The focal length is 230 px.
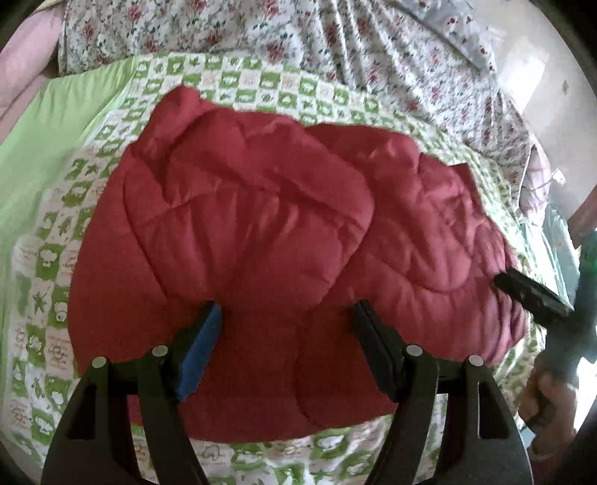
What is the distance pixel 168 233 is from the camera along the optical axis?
117 mm

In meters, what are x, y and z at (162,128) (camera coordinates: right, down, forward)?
(-0.100, -0.093, 0.148)

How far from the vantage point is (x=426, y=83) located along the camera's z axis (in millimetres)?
414

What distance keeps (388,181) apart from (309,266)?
119 millimetres

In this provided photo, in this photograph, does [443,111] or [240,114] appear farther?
[443,111]

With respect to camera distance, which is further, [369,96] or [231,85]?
[369,96]

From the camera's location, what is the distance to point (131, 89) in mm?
310

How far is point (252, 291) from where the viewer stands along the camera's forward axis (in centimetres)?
11.5

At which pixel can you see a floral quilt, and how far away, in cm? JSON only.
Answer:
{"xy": [374, 56], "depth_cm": 36.3}

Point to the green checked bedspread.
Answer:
[56,238]

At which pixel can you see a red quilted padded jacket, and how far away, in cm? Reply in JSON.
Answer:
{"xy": [262, 224], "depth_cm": 13.0}

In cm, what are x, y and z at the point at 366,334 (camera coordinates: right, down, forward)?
(3.4, 3.9, 9.0)

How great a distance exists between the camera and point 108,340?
87mm

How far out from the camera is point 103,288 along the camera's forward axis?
3.80 inches

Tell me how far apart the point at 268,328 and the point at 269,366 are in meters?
0.019

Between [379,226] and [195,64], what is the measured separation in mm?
465

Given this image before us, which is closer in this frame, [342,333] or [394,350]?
[394,350]

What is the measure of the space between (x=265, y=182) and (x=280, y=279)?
0.064 m

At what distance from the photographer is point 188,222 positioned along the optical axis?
0.122m

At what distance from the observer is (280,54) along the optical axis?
14.06 inches

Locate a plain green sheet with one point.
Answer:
(45, 141)
